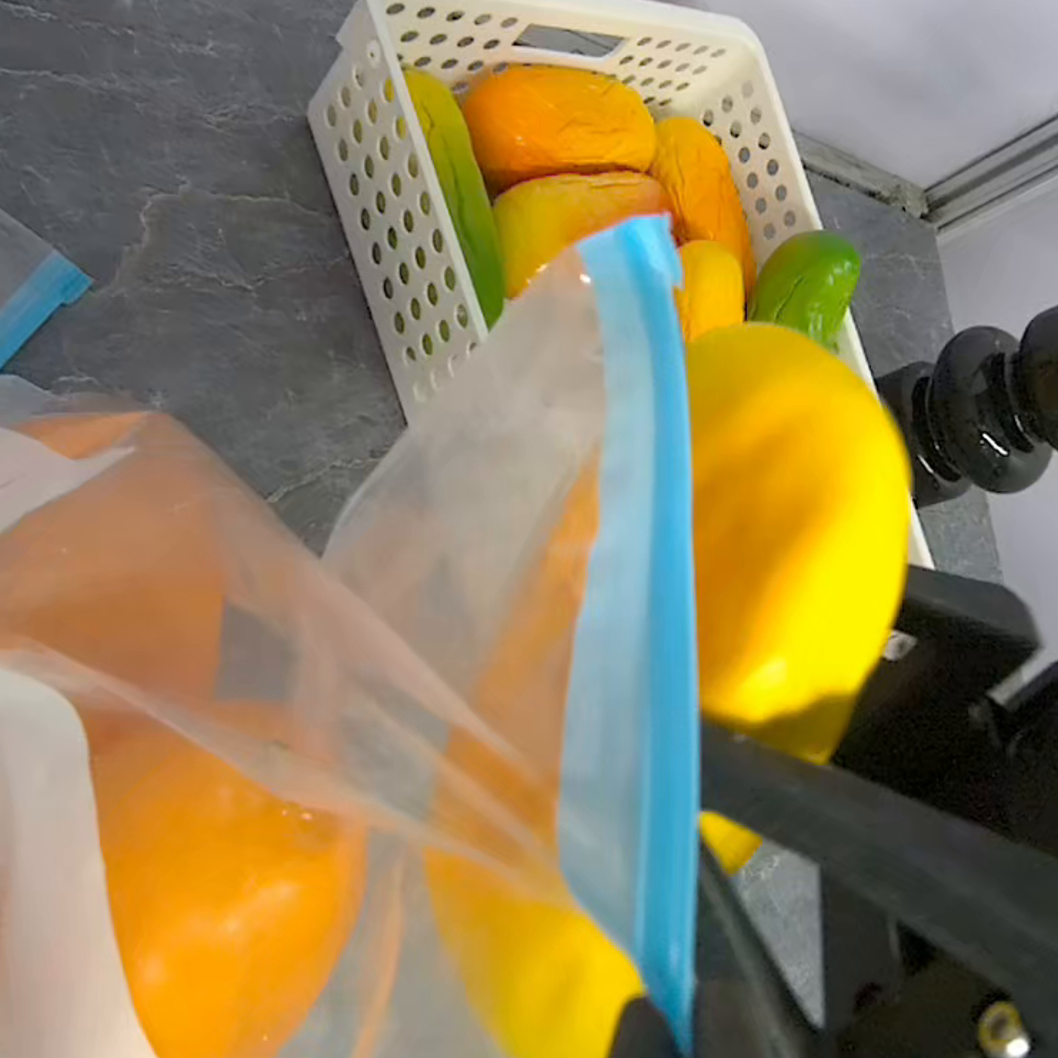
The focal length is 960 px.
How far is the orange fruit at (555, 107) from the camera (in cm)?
41.8
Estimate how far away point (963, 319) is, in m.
0.837
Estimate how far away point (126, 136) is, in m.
0.376
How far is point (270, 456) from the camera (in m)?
0.383
